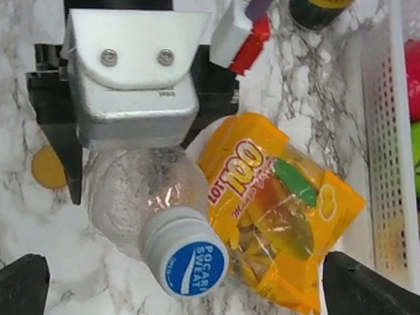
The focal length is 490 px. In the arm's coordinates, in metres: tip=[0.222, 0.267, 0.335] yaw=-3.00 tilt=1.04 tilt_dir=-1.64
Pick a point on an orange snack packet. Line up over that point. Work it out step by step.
Orange snack packet: pixel (280, 206)
Spot straight below the gripper: (156, 266)
Error right in the picture ≈ 0.164 m
Error up in the picture ≈ 0.054 m
Picture right, in the arm's axes = (cos(yaw), sin(yaw)) = (cos(-3.00), sin(-3.00)) = (-0.990, -0.141)
Picture up, in the arm's axes = (-sin(yaw), cos(yaw)) = (0.141, -0.990)
Move = error right × picture right + error up × picture up = 0.164 × (-0.990, -0.141) + 0.054 × (0.141, -0.990) = (-0.155, -0.077) m
New position = tip + move = (0.222, 0.267) + (-0.155, -0.077) = (0.067, 0.190) m
Distance to move = √((-0.155)² + (-0.077)²) = 0.173 m
Lined up to begin with (within 0.02 m)? 0.173 ≥ 0.02, so no
